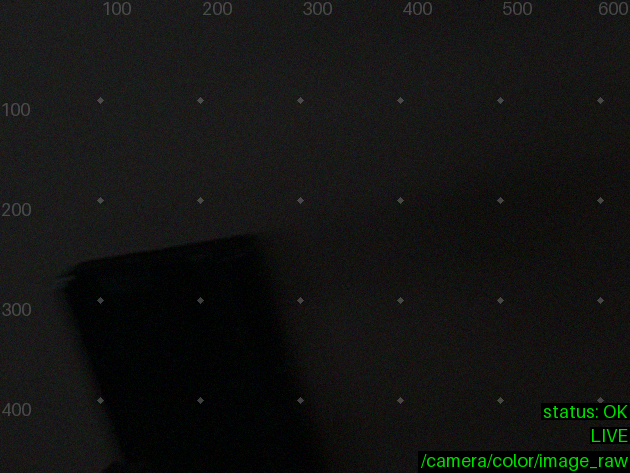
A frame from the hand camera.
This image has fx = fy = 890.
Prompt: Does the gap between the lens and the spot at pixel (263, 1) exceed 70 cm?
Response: no

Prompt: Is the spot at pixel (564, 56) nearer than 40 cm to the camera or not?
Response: yes

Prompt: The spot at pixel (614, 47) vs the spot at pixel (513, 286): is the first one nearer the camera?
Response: yes

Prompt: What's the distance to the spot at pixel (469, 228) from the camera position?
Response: 30.0 cm

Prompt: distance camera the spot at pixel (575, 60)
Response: 26.9 cm

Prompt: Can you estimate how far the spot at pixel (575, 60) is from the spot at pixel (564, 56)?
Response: 0.4 cm

